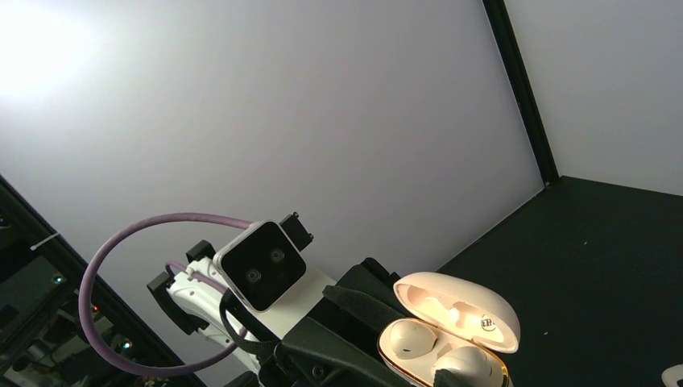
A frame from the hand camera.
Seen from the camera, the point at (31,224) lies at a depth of 59.5 centimetres.
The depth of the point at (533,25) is 73.2 centimetres.
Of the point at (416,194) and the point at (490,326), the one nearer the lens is the point at (490,326).
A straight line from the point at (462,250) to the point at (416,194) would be 20.9 centimetres long.
